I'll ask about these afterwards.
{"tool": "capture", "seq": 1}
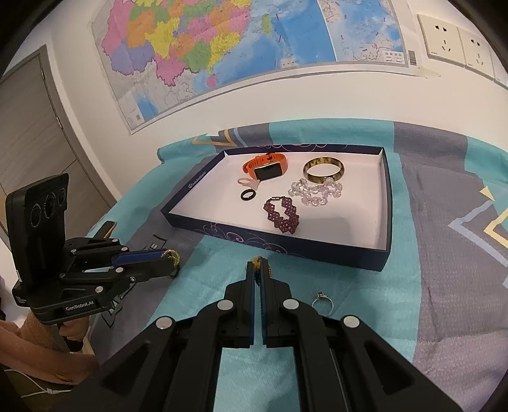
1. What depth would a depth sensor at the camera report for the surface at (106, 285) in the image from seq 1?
Roughly 11.1 cm.
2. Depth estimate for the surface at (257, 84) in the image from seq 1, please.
It's about 33.3 cm away.
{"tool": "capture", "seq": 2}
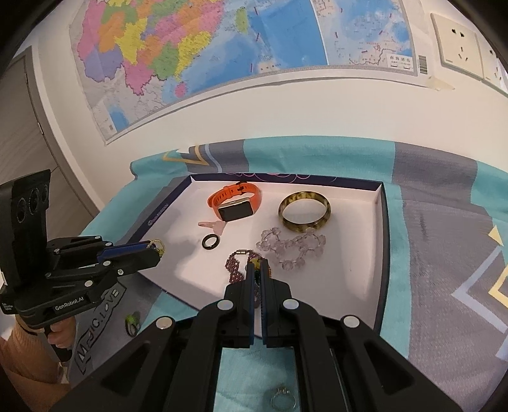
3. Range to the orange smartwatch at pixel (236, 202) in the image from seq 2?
About 23.2 cm.
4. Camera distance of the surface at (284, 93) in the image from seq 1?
That's 32.5 cm.
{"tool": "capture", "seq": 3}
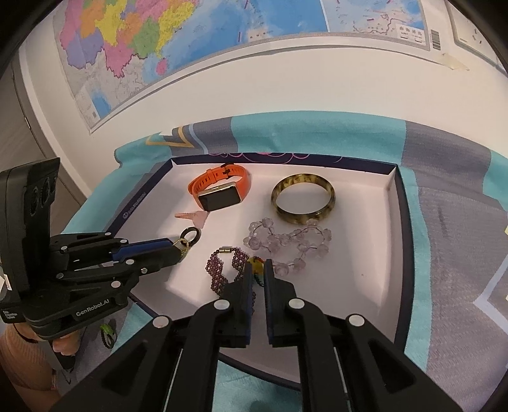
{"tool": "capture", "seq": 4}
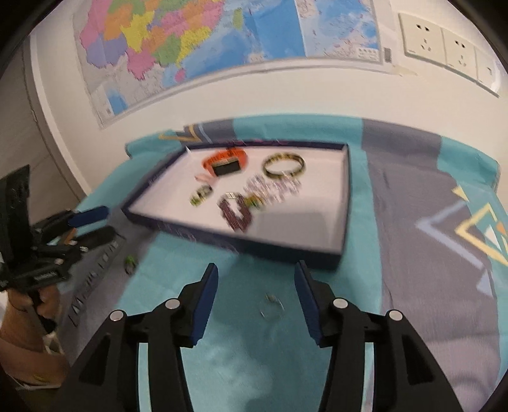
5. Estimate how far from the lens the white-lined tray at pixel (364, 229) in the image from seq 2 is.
Looks like 18.5 cm.
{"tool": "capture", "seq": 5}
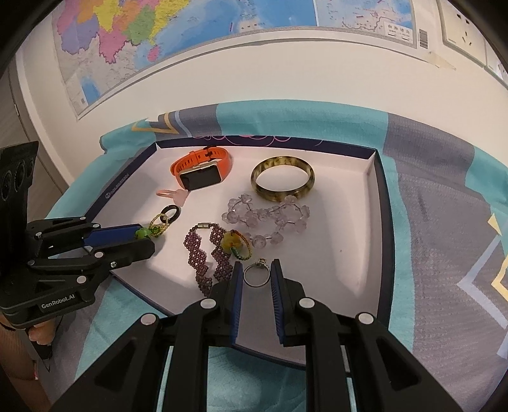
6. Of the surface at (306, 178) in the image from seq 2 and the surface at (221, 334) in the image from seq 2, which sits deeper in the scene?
The surface at (306, 178) in the image from seq 2.
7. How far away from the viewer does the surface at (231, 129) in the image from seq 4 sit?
About 37.6 cm from the camera.
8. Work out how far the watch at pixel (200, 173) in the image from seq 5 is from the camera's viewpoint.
18.6 cm, roughly.
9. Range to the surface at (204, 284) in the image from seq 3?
Approximately 15.0 cm.
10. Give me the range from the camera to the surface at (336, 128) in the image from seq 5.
22.5 cm from the camera.
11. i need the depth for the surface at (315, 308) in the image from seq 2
14.4 cm or so.
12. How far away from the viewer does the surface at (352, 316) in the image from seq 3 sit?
It's 6.7 cm away.
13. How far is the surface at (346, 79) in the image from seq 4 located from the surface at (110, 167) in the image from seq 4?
95.9 cm or so.
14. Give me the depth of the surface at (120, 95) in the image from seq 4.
Roughly 40.3 cm from the viewpoint.
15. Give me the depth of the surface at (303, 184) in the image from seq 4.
Somewhere near 23.9 cm.
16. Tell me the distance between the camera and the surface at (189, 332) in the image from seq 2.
About 6.7 cm from the camera.
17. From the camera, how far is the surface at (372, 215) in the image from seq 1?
18.8 cm, roughly.
